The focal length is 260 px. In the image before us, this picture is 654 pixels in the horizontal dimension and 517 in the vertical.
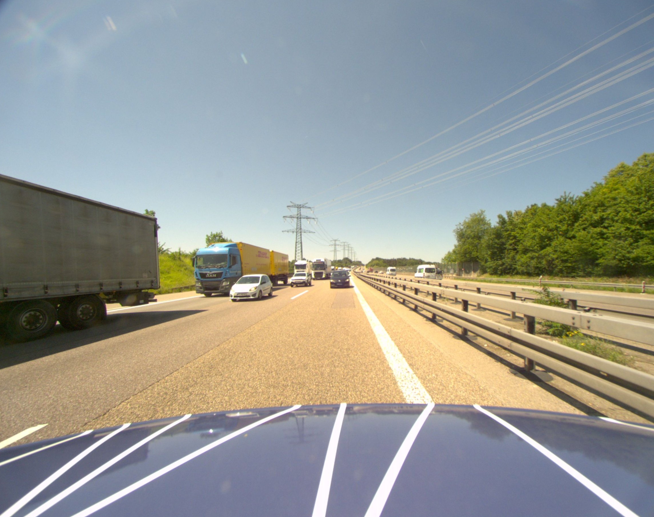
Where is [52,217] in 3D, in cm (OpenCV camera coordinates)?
(-729, -105, 752)

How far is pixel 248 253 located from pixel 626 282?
37.4 metres

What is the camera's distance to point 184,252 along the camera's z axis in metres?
46.3

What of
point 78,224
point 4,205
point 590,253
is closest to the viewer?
point 4,205

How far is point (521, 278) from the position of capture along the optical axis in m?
38.0

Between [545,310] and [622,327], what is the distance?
3.85 feet

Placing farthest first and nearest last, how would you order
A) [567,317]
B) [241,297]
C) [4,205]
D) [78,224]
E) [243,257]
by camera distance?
[243,257] > [241,297] > [78,224] > [4,205] > [567,317]

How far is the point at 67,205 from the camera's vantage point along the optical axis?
796 cm

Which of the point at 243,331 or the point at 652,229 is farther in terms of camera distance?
the point at 652,229

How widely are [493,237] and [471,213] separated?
46.0 ft

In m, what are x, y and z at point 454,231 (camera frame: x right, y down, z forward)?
(29.09, -6.01, 57.23)

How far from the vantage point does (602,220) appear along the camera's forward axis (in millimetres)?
29023

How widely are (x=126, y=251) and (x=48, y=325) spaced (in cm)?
323

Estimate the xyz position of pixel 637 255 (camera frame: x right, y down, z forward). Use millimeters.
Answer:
(30735, -241, 23563)

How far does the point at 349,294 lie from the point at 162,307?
10709 millimetres

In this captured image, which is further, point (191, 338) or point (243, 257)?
point (243, 257)

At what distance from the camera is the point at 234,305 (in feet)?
45.2

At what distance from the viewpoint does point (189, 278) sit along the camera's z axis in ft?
109

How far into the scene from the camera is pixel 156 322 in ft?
31.5

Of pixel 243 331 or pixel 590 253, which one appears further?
pixel 590 253

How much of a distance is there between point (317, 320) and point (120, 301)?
727 cm

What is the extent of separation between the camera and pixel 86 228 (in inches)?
331

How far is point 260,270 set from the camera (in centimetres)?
2418
